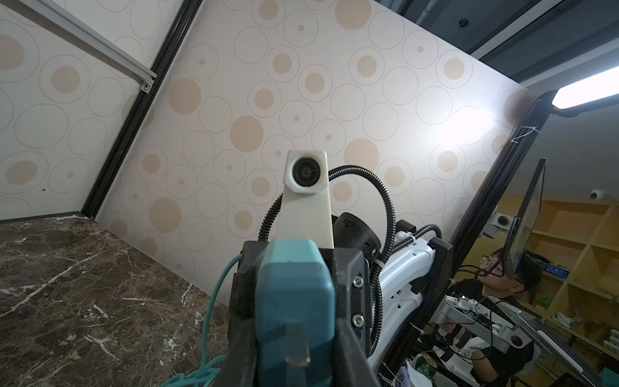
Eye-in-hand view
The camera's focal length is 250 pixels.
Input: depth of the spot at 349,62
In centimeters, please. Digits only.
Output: 74.3
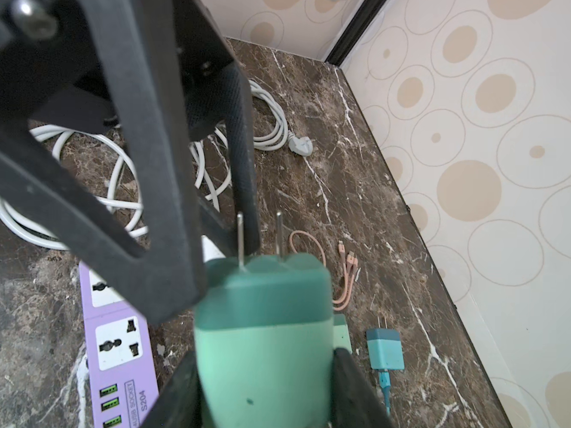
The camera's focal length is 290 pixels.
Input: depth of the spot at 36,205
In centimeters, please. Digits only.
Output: 6.3
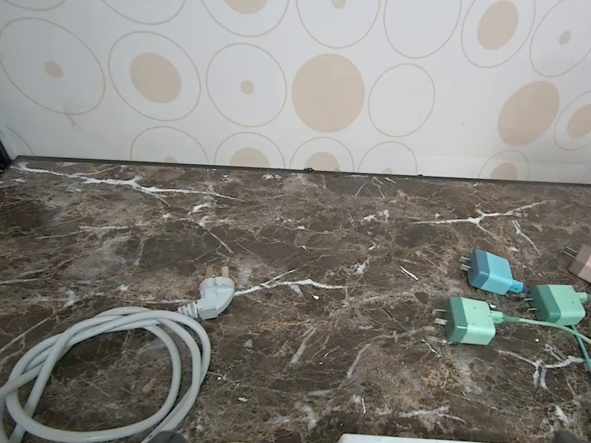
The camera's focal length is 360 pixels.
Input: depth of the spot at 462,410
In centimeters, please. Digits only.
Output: 30.0
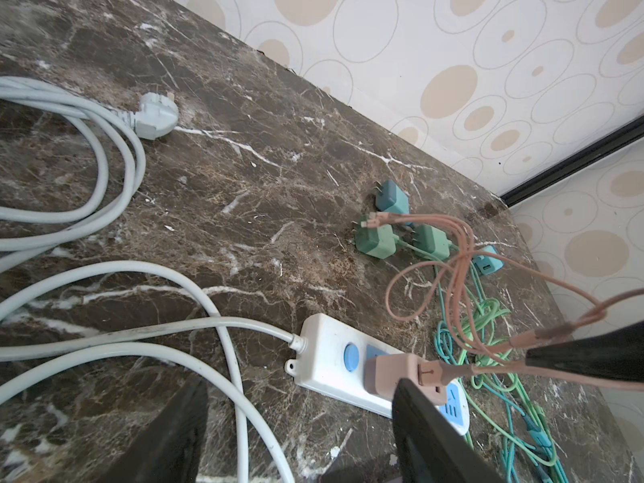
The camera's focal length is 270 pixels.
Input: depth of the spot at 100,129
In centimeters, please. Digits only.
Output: 20.9
